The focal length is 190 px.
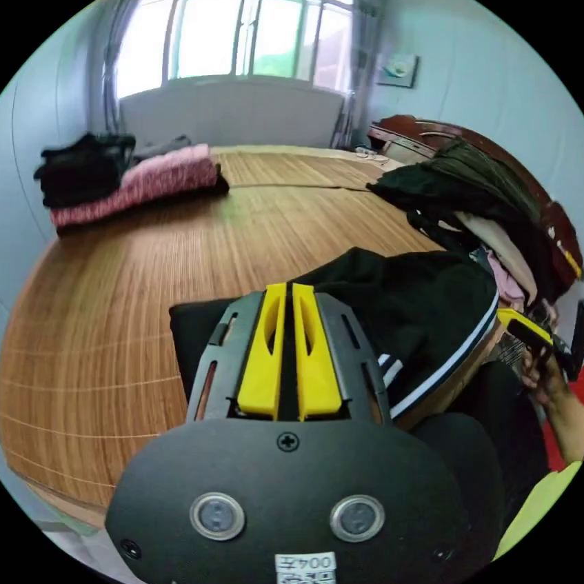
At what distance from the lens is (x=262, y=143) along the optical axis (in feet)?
6.550

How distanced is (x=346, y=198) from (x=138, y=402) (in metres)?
0.915

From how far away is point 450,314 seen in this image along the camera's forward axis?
0.349 meters

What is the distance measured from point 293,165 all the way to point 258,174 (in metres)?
0.305

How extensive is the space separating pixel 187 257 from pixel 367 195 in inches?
33.27

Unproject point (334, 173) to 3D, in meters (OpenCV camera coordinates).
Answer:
(0.251, -0.697, 1.009)

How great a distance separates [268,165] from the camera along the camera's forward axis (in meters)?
0.955

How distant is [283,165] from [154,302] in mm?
1041

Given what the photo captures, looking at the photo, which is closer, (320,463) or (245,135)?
(320,463)

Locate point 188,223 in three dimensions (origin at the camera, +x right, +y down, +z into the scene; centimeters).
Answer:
(-30.2, -20.2, 50.1)

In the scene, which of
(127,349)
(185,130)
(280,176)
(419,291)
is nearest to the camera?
(127,349)

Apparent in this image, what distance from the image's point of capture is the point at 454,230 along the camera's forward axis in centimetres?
71.6

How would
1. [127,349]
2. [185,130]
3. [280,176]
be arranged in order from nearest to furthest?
[127,349] → [280,176] → [185,130]

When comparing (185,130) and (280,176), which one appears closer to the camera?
(280,176)

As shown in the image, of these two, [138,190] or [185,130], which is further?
[185,130]

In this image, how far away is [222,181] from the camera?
60.5 centimetres

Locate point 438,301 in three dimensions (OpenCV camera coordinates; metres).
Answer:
(0.338, 0.022, 0.376)

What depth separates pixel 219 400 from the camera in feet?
0.198

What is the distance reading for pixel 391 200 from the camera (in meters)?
0.844

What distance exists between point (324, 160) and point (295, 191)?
798mm

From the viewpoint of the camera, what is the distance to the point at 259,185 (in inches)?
28.69

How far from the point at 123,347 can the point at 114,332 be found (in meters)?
0.044

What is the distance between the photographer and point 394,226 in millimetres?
661
